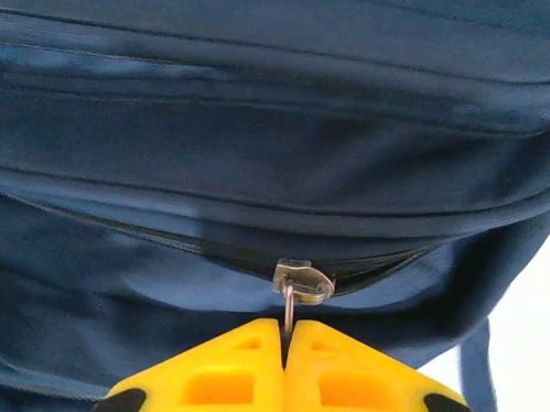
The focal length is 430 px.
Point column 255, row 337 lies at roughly 8.2 cm from the camera.
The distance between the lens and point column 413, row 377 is 6.7 cm.
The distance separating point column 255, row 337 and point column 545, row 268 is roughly 28.3 cm.
